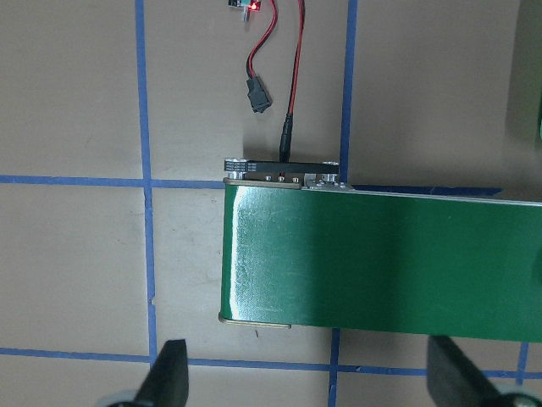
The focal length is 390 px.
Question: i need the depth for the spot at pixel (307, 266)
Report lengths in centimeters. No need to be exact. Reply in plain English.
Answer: I'd estimate 41 cm.

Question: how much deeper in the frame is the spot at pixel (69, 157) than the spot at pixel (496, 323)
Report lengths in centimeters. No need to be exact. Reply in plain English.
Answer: Estimated 7 cm.

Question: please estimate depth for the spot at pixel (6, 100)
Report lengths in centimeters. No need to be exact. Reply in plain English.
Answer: The camera is 47 cm from the spot at pixel (6, 100).

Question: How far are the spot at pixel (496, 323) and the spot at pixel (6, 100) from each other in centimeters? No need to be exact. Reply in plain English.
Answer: Roughly 61 cm in a straight line.

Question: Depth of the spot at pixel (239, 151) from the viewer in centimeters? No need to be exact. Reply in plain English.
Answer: It's about 47 cm away.

